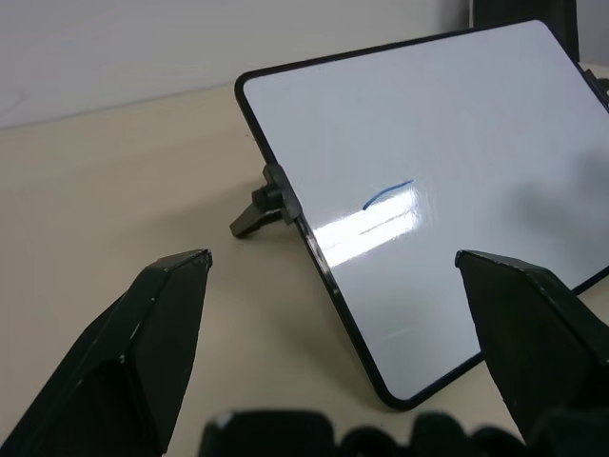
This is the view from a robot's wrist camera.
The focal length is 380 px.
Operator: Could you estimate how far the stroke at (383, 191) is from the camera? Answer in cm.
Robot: Close to 21.2 cm.
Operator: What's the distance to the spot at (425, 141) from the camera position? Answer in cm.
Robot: About 23.2 cm from the camera.
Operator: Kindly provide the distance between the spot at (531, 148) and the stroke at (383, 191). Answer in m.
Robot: 0.129 m
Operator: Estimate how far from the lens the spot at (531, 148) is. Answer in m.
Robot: Maybe 0.260 m.
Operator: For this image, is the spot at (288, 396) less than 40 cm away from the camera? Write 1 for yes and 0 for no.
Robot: 1
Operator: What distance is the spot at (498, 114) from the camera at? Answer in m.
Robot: Depth: 0.261 m.
